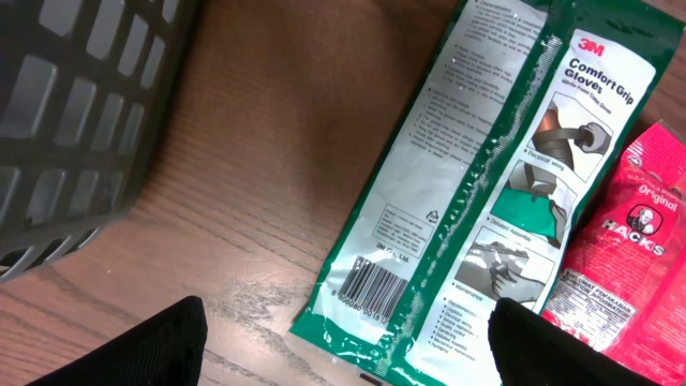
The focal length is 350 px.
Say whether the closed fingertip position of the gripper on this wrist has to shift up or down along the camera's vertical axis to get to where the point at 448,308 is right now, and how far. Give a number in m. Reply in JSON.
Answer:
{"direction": "down", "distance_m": 0.039}

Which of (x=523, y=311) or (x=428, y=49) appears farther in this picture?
(x=428, y=49)

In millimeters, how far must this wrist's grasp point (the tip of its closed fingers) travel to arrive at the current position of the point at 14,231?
122

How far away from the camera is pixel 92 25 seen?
128 mm

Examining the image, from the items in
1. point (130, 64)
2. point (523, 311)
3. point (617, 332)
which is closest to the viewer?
point (523, 311)

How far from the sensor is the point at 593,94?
0.705 ft

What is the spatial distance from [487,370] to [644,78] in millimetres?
211

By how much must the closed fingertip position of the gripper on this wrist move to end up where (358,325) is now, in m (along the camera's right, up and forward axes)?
(0.009, -0.050, 0.126)

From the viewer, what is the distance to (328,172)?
0.762ft

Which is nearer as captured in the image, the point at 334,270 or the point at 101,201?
the point at 101,201

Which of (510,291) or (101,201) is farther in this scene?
(510,291)

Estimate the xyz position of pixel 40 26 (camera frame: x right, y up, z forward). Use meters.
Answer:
(-0.095, 0.052, 0.107)

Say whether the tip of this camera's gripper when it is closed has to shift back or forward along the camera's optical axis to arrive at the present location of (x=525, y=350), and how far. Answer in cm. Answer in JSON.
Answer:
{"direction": "back", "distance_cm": 1.8}

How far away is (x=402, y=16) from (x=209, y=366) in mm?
268

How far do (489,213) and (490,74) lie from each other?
8.8 cm

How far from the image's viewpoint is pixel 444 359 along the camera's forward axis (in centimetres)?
21.9

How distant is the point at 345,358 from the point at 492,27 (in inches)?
9.17

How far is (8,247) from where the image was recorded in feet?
0.400

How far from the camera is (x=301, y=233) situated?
0.232 metres

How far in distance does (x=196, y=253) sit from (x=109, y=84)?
0.120m

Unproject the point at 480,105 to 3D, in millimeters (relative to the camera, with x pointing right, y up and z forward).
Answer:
(85, 56, 218)

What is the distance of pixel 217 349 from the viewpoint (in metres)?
0.231

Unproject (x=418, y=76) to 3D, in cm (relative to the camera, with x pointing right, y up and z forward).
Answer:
(4.9, 7.9, 23.4)

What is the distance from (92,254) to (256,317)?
0.116 meters

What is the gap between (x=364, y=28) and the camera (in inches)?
9.16

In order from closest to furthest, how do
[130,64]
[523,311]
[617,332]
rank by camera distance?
1. [523,311]
2. [130,64]
3. [617,332]

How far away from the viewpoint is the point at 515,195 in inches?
8.50
